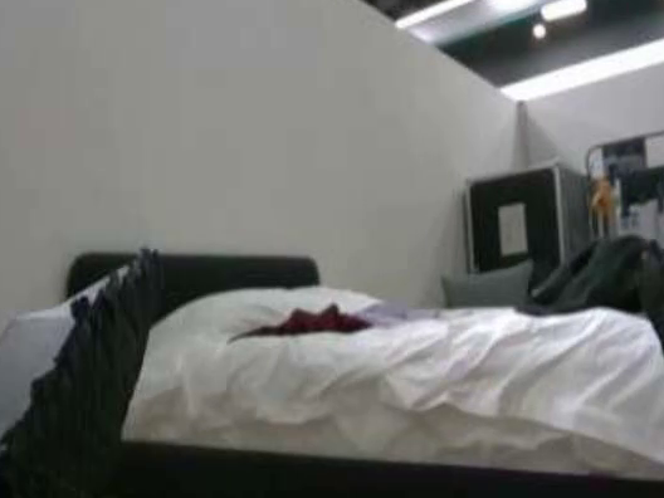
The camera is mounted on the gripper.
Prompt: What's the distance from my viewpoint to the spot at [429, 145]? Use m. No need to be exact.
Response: 4.61 meters

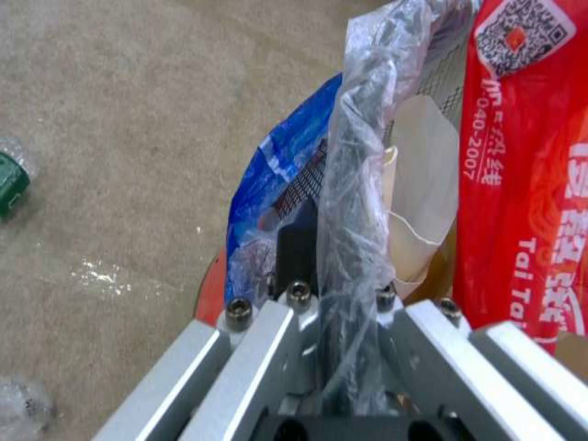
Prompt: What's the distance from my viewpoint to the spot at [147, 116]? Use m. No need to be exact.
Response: 0.57 meters

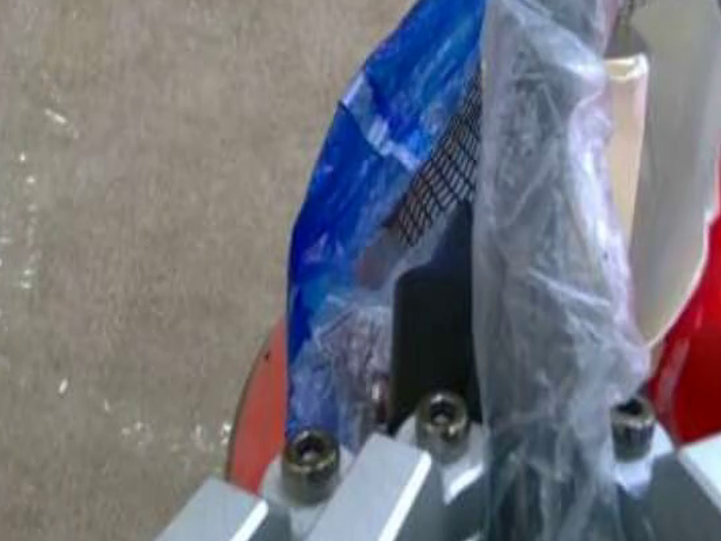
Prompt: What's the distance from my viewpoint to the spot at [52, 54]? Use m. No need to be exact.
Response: 0.55 meters

